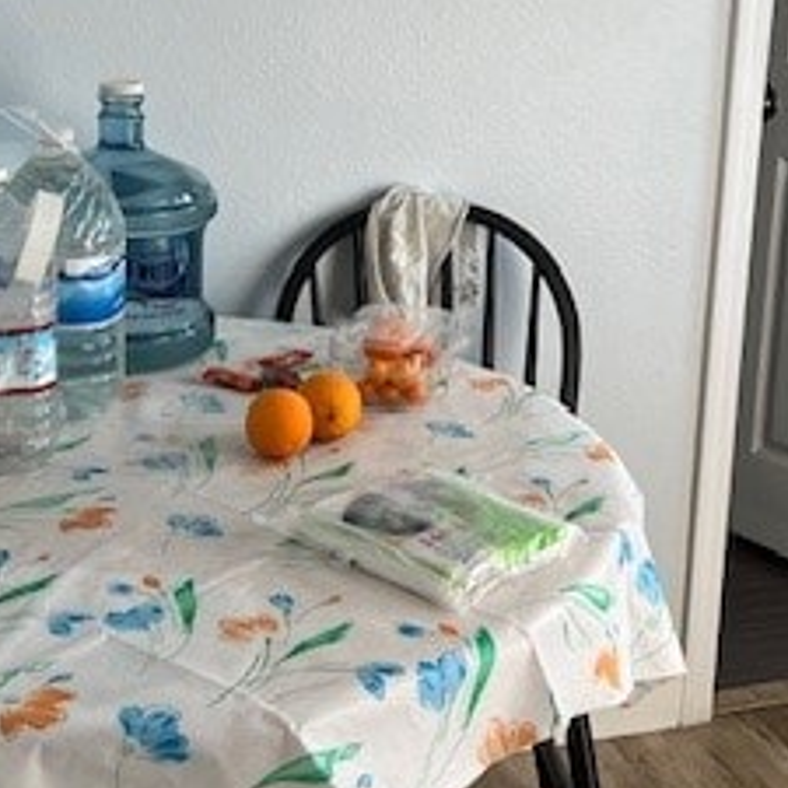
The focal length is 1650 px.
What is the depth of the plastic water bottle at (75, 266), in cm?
177.7
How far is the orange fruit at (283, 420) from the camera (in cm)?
158.2
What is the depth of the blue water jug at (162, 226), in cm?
202.3
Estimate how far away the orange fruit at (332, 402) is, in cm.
164.8
